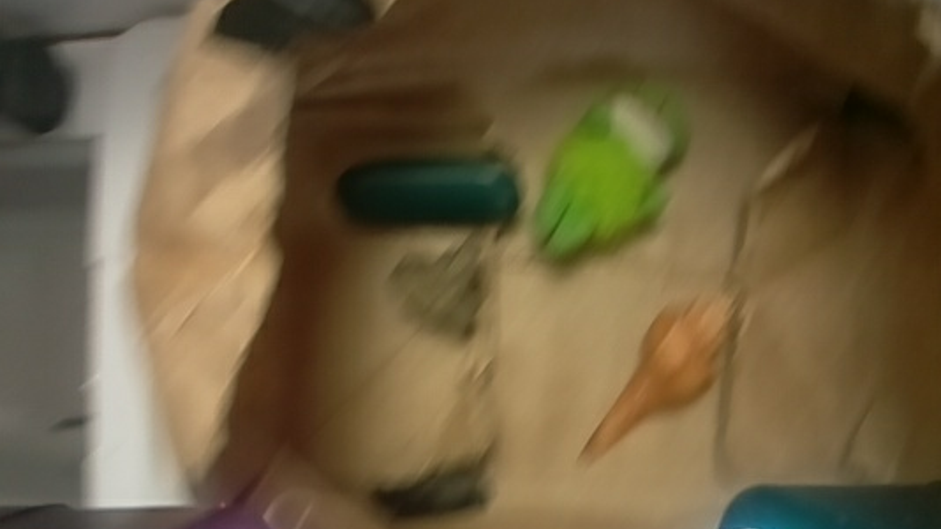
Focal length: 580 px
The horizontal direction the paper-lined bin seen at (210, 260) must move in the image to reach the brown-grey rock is right.
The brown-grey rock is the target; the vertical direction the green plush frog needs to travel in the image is down.
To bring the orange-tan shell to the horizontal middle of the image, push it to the left.
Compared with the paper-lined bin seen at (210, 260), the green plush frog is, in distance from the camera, farther.
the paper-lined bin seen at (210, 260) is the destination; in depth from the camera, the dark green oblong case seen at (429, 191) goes closer
